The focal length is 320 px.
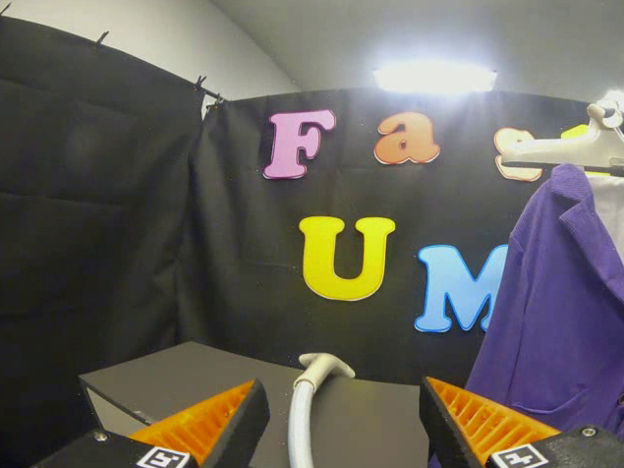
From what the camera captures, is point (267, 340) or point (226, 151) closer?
point (267, 340)

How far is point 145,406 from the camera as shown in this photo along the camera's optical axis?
0.342 meters

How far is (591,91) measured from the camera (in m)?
1.861

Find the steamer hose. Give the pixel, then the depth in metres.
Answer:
(301,461), 0.237 metres

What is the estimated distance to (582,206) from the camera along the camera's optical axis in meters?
0.316

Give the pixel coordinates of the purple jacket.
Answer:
(590, 323)

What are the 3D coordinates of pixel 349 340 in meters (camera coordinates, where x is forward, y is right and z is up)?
(0.958, 0.113, -0.385)

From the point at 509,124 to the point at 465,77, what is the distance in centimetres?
188.4

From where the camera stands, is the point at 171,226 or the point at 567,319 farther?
the point at 171,226

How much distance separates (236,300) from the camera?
1.063 m

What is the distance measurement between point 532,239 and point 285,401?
0.446 m

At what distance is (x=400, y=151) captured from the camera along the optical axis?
1038 millimetres

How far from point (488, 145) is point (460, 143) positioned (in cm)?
10.2

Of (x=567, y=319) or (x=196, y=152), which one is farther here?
(x=196, y=152)

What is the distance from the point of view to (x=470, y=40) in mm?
1834

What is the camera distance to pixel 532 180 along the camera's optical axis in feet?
2.809

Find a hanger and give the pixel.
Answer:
[605,148]

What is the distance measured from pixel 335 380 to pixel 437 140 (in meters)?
0.917

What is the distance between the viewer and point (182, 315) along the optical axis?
109.1 centimetres

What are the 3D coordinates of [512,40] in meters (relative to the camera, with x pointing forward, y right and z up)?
(1.658, 1.456, 1.734)
